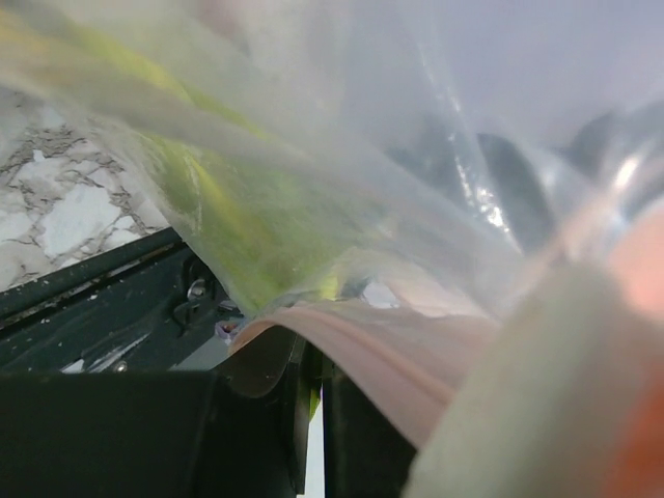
(1) Measure the surface at 144,357 to the surface at 64,226, straight line.
Solution: 6.1 inches
(2) I'd like the distance from the camera to the surface at 197,416.
Solution: 1.3 inches
(3) Distance of the surface at 144,357 from the lens?
Solution: 14.2 inches
(4) I want to know how far the surface at 112,174 is from the camera.
Solution: 10.8 inches
